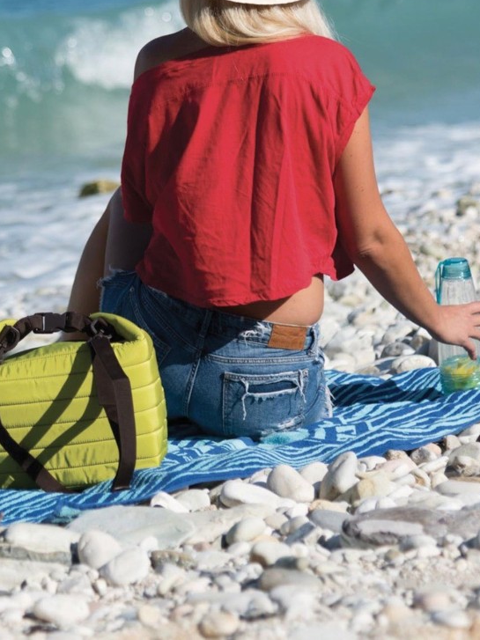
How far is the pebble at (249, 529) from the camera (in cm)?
505.1
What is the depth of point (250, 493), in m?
5.50
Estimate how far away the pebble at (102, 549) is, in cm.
487.9
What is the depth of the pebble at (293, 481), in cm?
554.7
